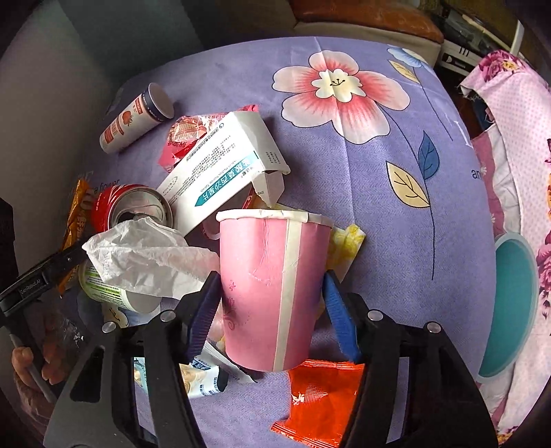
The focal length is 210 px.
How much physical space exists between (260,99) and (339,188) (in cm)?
14.1

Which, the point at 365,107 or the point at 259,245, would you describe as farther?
the point at 365,107

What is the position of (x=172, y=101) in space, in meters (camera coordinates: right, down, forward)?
(-0.145, -0.175, 0.247)

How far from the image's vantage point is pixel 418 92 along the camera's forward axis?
18.5 cm

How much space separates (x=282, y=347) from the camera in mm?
95

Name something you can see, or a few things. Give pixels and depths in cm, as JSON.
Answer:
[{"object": "thin pink paper cup", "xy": [272, 286], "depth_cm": 9.6}]

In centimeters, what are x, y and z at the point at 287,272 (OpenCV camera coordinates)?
(0.7, 2.3, 9.6)

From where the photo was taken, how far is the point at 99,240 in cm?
9.8

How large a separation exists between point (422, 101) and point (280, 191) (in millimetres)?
225

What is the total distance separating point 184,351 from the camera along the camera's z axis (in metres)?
0.061

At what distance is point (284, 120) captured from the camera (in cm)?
20.1

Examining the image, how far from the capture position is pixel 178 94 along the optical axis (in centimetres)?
25.0

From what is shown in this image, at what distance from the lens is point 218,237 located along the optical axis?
162 millimetres

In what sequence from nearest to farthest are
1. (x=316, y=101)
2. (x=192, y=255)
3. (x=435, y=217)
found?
(x=192, y=255)
(x=435, y=217)
(x=316, y=101)

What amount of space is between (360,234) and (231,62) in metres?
0.298

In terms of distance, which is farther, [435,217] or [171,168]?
[171,168]

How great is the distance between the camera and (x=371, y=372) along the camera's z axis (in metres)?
0.046

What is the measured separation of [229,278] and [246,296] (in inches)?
0.52
